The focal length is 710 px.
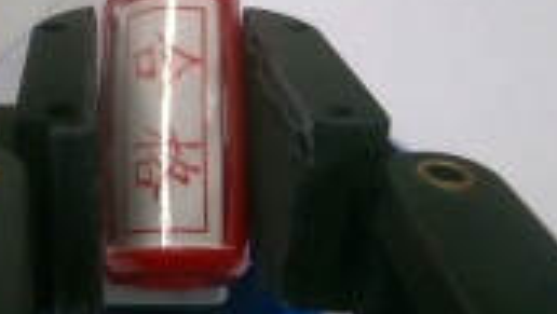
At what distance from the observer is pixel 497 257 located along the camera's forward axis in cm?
7.3

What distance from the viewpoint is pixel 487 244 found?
0.245ft

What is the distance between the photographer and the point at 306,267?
0.303 feet

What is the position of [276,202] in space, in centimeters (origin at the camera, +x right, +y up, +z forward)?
(-0.1, -0.6, 9.5)

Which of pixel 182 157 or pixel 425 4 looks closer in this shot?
pixel 182 157

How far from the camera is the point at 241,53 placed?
0.368ft

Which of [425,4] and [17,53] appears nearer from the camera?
[17,53]

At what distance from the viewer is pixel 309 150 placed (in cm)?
8.6

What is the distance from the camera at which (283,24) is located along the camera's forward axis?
4.38 inches

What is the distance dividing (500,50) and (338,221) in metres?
0.154

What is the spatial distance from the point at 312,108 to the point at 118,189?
3.2 cm

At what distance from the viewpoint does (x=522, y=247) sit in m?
0.075

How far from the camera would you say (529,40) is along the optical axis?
0.757 feet

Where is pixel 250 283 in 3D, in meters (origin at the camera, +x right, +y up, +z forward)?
(-0.007, -0.030, 0.172)

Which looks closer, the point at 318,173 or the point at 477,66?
the point at 318,173

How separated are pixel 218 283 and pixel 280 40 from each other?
1.46 inches

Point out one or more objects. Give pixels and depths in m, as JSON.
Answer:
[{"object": "small red stamp", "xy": [173, 140], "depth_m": 0.102}]

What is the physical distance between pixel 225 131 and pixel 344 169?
0.080 feet
